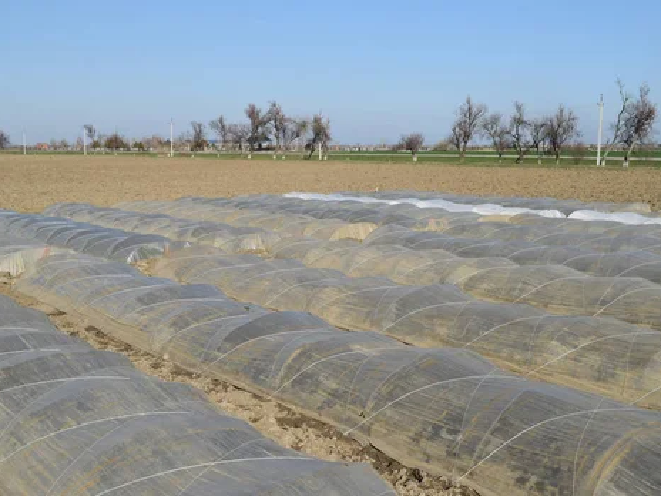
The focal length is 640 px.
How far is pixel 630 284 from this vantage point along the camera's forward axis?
32.0 feet

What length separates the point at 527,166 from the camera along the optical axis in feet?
182

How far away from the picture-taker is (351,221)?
18320mm

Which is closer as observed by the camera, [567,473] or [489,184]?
[567,473]

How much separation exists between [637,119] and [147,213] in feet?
179

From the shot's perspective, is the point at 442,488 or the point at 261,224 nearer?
the point at 442,488

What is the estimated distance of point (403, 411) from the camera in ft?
19.7

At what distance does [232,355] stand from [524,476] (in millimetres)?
3761

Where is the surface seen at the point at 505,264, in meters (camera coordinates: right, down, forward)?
(3.14, 0.29, 11.61)

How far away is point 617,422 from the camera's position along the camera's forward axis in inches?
204

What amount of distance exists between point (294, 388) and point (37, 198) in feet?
82.7

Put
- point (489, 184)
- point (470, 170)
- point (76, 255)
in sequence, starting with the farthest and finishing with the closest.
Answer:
point (470, 170) > point (489, 184) > point (76, 255)

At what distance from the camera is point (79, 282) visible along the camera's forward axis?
10.6 metres

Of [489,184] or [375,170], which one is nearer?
[489,184]

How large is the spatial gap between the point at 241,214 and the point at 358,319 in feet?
34.0

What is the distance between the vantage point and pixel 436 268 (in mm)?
11819

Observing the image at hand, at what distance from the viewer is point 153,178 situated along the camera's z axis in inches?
1631

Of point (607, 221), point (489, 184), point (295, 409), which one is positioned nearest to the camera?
point (295, 409)

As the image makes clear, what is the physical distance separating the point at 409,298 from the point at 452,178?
32123mm

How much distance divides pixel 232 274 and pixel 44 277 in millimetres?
3327

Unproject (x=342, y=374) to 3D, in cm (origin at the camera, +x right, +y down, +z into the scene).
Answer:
(12, 131, 665)

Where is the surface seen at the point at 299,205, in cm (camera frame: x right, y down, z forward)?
(-100, -137, 2090)

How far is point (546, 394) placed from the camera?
5658 mm
